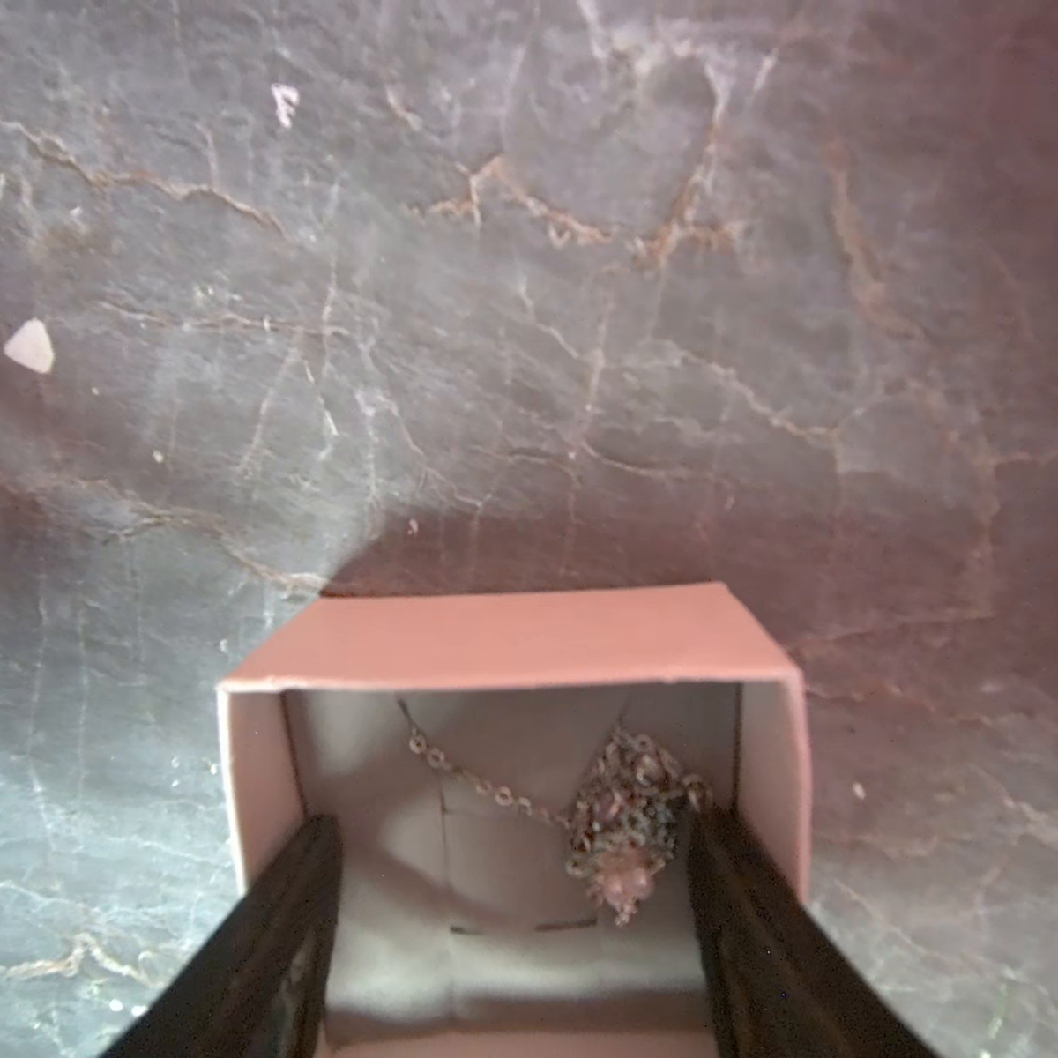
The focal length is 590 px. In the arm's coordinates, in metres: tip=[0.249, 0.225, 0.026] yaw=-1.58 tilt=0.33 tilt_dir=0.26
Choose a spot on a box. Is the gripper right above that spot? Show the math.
Box: pixel (531, 967)
Spot straight below the gripper: (512, 834)
Gap right in the picture ≈ 0.003 m
Gap up in the picture ≈ -0.023 m
Picture right, in the arm's axes = (cos(yaw), sin(yaw)) = (cos(-1.58), sin(-1.58)) = (-0.009, -1.000)
Picture up, in the arm's axes = (-sin(yaw), cos(yaw)) = (1.000, -0.009)
Move = gap right × picture right + gap up × picture up = 0.003 × (-0.009, -1.000) + (-0.023) × (1.000, -0.009) = (-0.023, -0.003) m
Target = tip + move = (0.249, 0.225) + (-0.023, -0.003) = (0.226, 0.222) m
Length of the move = √((-0.023)² + (-0.003)²) = 0.023 m
Lined up (within 0.02 m)? 0.023 ≥ 0.02, so no
